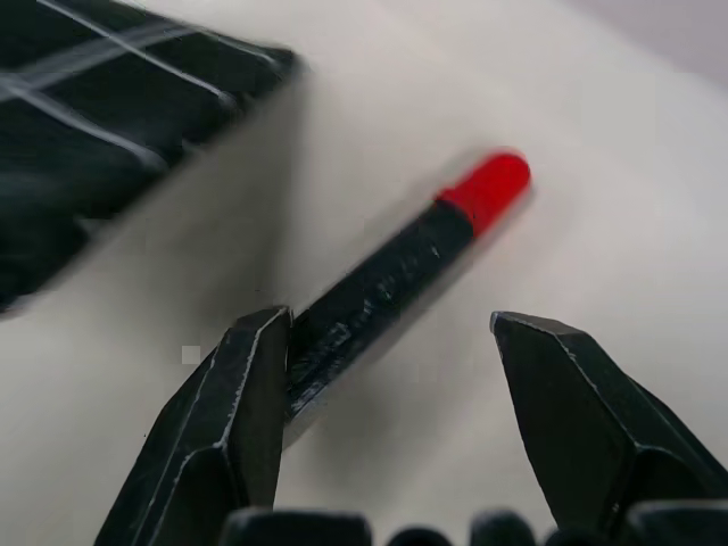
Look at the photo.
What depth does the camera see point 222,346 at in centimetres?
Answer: 7.4 cm
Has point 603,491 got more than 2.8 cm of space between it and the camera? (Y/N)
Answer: Y
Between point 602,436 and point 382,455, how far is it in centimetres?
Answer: 5.8 cm
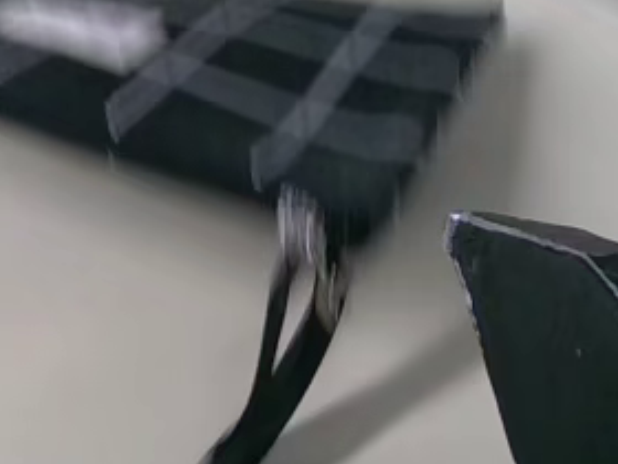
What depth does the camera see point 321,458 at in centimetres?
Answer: 18.8 cm
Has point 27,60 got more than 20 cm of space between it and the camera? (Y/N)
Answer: Y
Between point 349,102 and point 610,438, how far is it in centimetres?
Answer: 14.5 cm
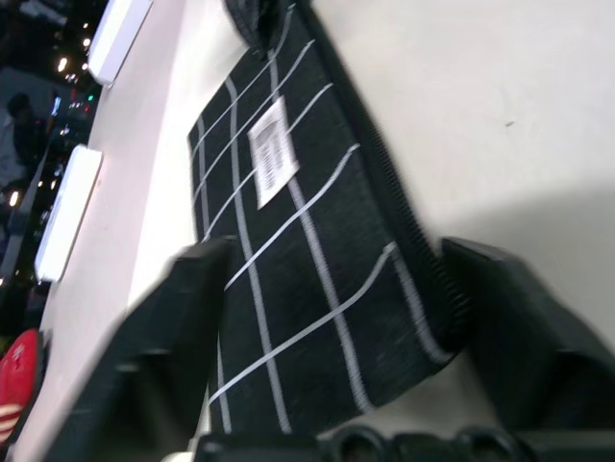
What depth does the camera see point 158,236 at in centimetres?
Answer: 27.5 cm
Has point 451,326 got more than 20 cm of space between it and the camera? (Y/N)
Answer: N
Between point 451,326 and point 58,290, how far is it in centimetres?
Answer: 61.5 cm
